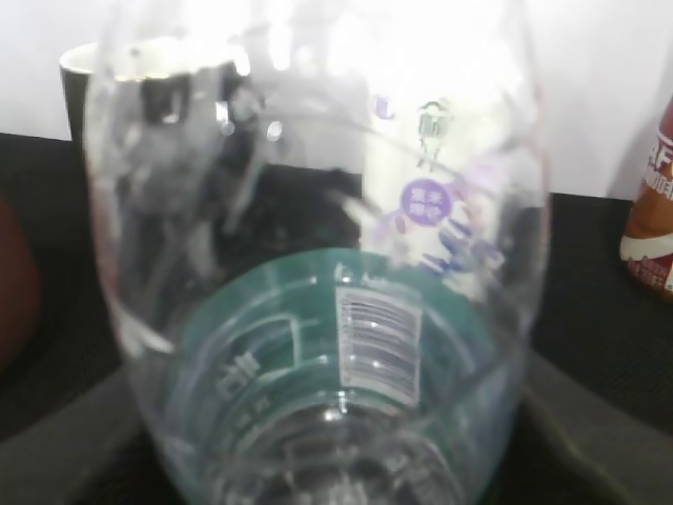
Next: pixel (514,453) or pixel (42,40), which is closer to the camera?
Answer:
pixel (514,453)
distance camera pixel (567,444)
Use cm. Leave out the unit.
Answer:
6.6
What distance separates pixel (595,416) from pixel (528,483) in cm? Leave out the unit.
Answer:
1.4
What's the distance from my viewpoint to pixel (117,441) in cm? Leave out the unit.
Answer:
6.8
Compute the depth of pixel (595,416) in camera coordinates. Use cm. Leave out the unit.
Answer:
7.4
